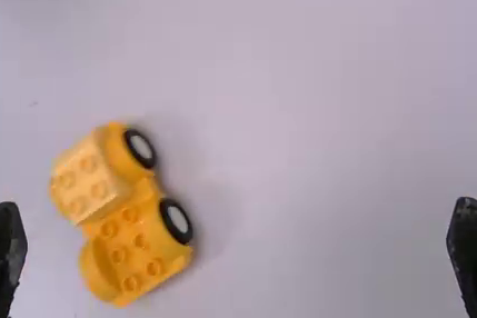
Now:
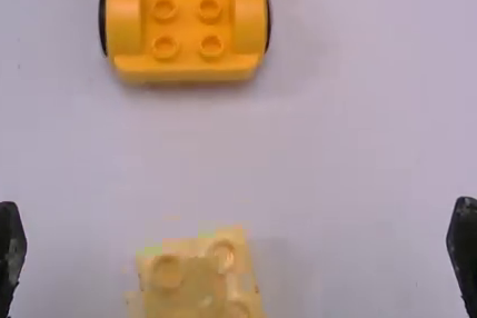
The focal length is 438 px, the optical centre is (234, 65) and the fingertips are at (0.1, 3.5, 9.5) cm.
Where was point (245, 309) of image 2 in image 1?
out of view
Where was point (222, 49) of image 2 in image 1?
[160, 266]
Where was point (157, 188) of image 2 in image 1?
out of view
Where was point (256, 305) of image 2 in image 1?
out of view
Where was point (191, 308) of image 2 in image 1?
out of view
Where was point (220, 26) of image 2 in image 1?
[151, 250]
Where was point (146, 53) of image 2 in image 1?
[124, 291]
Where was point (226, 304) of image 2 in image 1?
out of view
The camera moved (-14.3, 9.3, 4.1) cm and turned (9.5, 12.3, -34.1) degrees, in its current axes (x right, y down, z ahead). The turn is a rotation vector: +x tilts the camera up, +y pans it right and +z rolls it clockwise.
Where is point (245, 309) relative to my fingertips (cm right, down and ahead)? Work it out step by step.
Same point in image 1: out of view, so can't triangulate
Depth by eye ≈ 12.0 cm
Right of the camera = (x − centre x) × depth ÷ focal length = (245 − 234) × 12.0 ÷ 438 = 0.3 cm
Down from the camera = (y − centre y) × depth ÷ focal length = (309 − 65) × 12.0 ÷ 438 = 6.7 cm
Offset = (right, down, depth) − fingertips = (0.3, 6.7, 12.0) − (0.1, 3.5, 9.5) = (0.2, 3.2, 2.5) cm
Between the fingers? no
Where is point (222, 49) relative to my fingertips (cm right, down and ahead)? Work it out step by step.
Same point in image 1: (160, 266)
Lens distortion: small
Without the rotation = (160, 266) rotated by (-9.5, -12.3, 34.1) degrees = (-94, 258)
Shift in x = -94 − 222 = -316 px
Pixels from centre = -94 − 234 = -328 px
Depth = (focal length × move right − pixels from centre × move ahead) ÷ shift = (438 × (-14.3) − (-328) × 4.1) ÷ (-316) = (-6263.4 − (-1344.8)) ÷ (-316) = -4918.6 ÷ (-316) = 15.6 cm
Right of the camera = (x − centre x) × depth ÷ focal length = (222 − 234) × 15.6 ÷ 438 = -0.4 cm
Down from the camera = (y − centre y) × depth ÷ focal length = (49 − 65) × 15.6 ÷ 438 = -0.6 cm
Offset = (right, down, depth) − fingertips = (-0.4, -0.6, 15.6) − (0.1, 3.5, 9.5) = (-0.5, -4.1, 6.1) cm
Between the fingers? no
